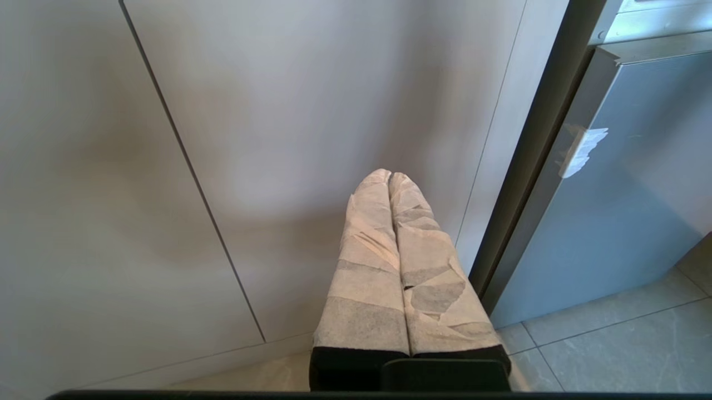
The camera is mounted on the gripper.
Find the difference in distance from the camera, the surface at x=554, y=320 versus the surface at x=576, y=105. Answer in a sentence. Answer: It's 20.0 in deeper.
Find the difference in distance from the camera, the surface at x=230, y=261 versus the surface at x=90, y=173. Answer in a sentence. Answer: It's 7.5 in deeper.
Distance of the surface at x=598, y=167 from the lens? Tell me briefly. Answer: 23.6 in from the camera.
